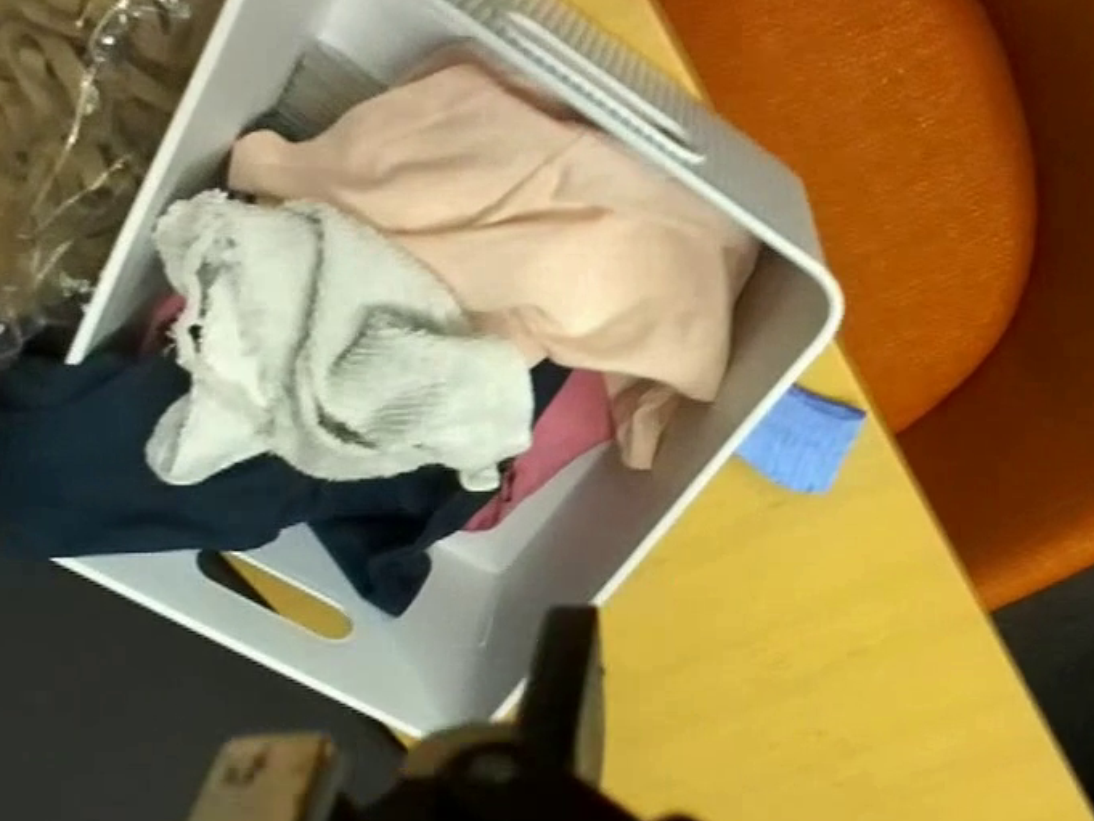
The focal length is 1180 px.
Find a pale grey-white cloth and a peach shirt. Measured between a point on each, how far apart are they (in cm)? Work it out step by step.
Pale grey-white cloth: at (349, 347), depth ~ 58.2 cm
Peach shirt: at (588, 251), depth ~ 60.2 cm
Offset across the image ~ 12.7 cm
Depth offset = 60.2 - 58.2 = 2.0 cm
Total distance = sqrt(offset across the image**2 + depth offset**2) = sqrt(12.7**2 + 2.0**2) = 12.9 cm
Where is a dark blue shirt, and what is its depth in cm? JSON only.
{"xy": [105, 458], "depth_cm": 60.8}
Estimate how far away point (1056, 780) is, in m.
0.931
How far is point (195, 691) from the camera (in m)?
0.823
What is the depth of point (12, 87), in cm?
55.4
